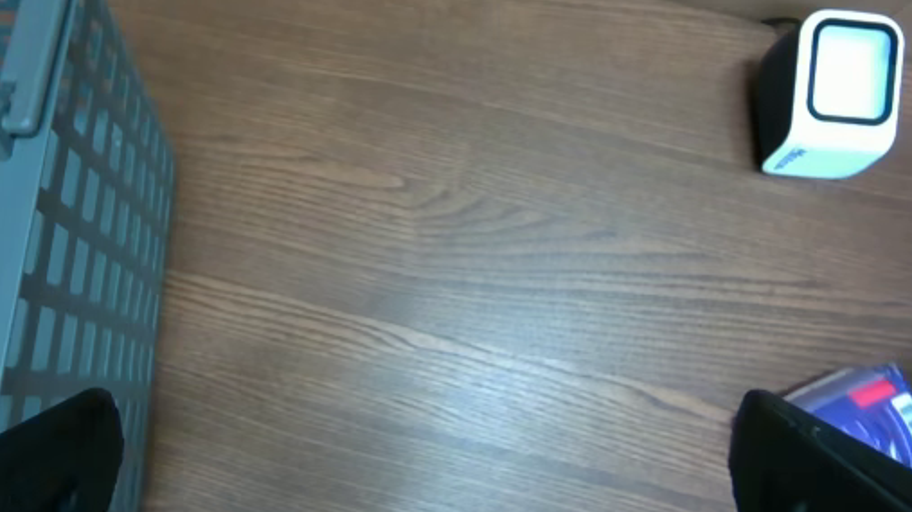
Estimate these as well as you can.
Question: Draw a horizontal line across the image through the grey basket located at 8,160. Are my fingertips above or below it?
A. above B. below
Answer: B

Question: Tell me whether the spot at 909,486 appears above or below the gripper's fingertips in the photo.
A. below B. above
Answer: A

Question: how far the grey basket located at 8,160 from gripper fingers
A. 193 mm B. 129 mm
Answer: A

